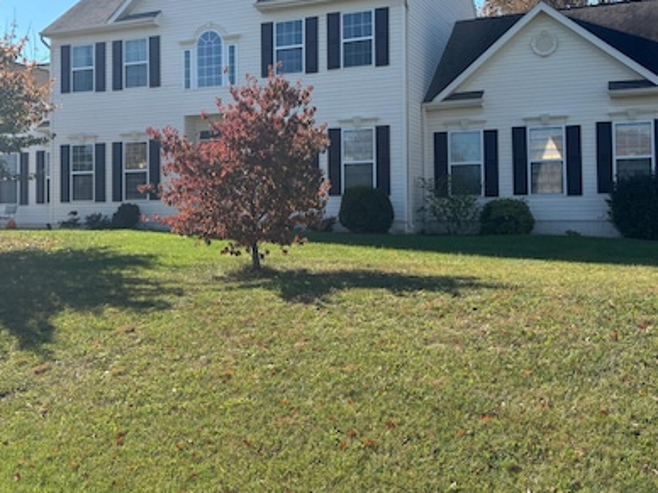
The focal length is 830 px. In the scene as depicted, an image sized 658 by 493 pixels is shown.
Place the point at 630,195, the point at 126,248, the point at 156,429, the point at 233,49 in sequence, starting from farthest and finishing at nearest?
the point at 233,49, the point at 630,195, the point at 126,248, the point at 156,429

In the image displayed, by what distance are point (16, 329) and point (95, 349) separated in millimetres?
1694

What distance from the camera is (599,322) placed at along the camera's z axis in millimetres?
7922

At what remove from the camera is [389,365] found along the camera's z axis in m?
7.25

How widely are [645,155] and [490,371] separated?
1385 cm

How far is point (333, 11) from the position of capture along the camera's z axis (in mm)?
20754

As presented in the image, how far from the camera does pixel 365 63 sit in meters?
20.5

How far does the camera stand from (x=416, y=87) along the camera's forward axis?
20748 mm

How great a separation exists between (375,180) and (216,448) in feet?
48.3

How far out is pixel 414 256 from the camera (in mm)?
14130

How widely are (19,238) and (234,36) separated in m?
8.01

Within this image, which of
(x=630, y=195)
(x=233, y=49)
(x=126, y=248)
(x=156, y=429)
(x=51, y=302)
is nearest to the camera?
(x=156, y=429)

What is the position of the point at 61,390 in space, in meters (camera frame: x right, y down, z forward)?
(-2.48, 1.34, 7.62)

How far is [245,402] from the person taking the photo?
683cm

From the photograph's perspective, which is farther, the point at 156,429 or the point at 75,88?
the point at 75,88

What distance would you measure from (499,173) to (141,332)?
1320cm

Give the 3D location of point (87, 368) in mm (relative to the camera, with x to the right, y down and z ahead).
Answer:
(-2379, 1203, 8090)

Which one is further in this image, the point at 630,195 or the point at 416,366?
the point at 630,195

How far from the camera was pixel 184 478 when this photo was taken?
5.84 metres

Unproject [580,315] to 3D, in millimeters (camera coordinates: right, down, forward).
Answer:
(2376, 648, 8171)

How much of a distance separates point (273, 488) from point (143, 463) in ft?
3.65

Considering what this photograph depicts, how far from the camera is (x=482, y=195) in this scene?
67.0 ft

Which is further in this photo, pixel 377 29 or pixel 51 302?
pixel 377 29
